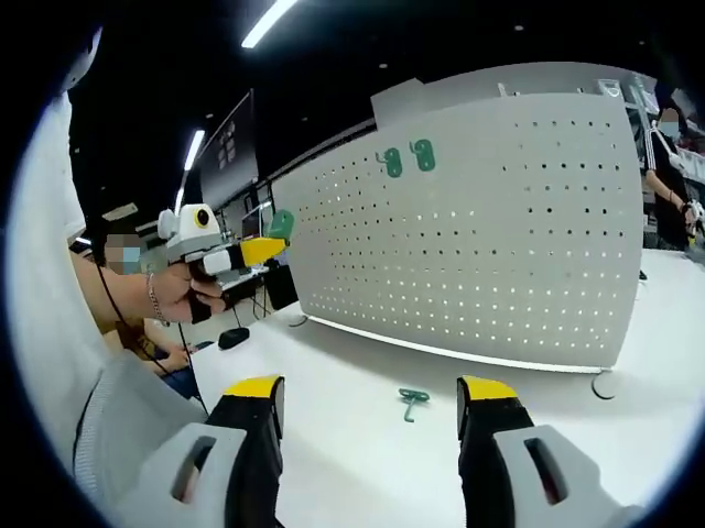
closest to lens, point (x=360, y=186) or point (x=435, y=444) = point (x=435, y=444)
closest to lens, point (x=347, y=272) or point (x=179, y=195) = point (x=347, y=272)
closest to lens, point (x=317, y=433) or point (x=509, y=139) = point (x=509, y=139)
point (x=403, y=457) distance to camera (mm) = 199
estimated 3D distance, point (x=179, y=195) to point (x=317, y=433) (mm) = 5831
Distance (point (x=360, y=186), point (x=509, y=139)) (mm) = 243
